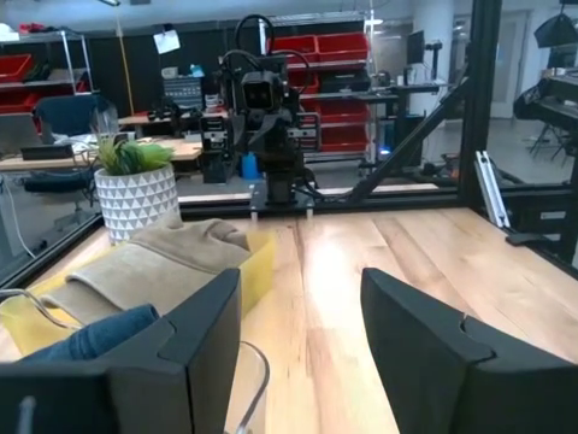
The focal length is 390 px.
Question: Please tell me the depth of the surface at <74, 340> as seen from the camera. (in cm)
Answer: 22.3 cm

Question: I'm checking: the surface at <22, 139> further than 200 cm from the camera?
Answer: yes

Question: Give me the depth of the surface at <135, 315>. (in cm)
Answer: 23.2 cm

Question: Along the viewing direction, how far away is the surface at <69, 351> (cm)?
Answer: 21.7 cm

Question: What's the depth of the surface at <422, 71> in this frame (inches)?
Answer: 175.2 in

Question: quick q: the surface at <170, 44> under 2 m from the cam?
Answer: no

